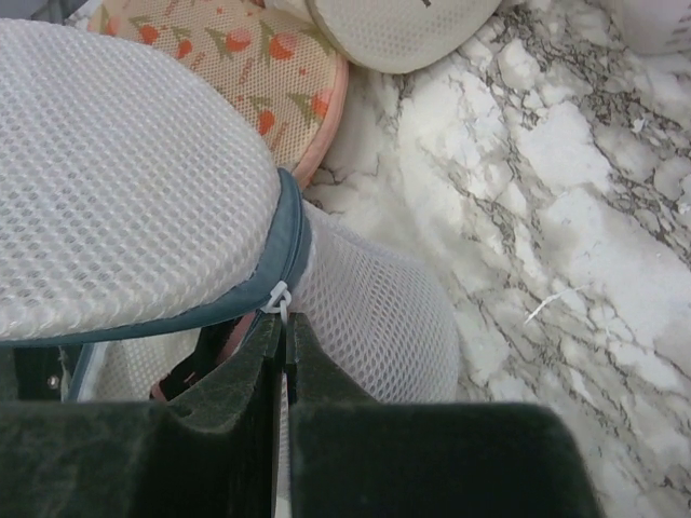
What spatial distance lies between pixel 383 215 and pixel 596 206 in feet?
0.417

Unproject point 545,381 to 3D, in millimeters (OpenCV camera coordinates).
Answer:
(110, 68, 267)

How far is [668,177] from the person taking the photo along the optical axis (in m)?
0.274

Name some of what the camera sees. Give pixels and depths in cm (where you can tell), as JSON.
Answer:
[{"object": "peach floral pouch", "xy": [244, 54], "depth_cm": 35.7}, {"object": "mesh lid", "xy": [40, 163]}]

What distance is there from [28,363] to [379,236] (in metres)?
0.345

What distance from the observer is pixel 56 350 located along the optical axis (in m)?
0.396

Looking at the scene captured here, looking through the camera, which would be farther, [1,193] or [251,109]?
[251,109]

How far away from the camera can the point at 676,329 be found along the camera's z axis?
0.254 meters

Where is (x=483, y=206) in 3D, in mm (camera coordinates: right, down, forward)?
(86, -33, 305)

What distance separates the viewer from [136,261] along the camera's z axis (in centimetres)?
12.3

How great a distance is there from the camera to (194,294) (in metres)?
0.128

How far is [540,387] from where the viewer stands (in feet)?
0.877

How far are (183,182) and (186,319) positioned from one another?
1.72 inches

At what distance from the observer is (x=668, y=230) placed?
0.267m

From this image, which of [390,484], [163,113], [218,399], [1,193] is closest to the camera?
[390,484]

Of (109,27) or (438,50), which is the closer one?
(438,50)

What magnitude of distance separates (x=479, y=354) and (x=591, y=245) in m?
0.088

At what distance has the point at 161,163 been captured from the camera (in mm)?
145
